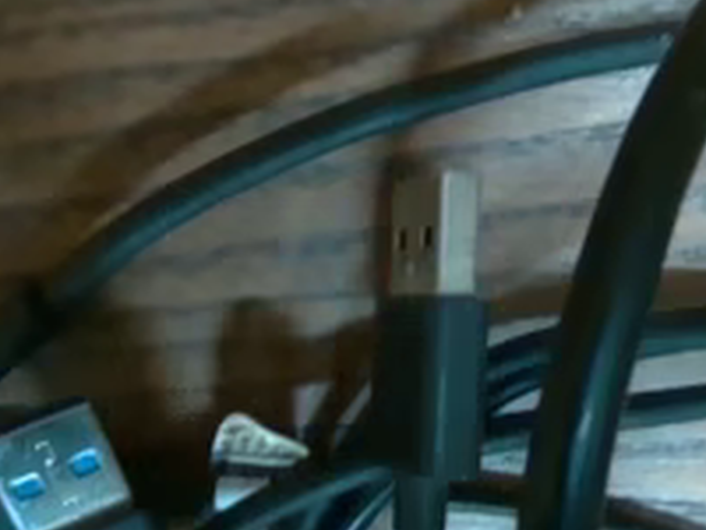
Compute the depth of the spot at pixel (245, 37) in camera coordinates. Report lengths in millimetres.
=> Looks like 124 mm.
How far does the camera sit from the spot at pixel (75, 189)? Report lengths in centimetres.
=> Approximately 13.1 cm.
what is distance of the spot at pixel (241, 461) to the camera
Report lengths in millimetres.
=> Approximately 131 mm.
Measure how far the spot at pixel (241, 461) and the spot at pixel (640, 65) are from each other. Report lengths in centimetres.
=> Roughly 6.2 cm.
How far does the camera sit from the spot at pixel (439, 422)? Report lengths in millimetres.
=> 111 mm, roughly.
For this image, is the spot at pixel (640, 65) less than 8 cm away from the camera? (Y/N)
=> N
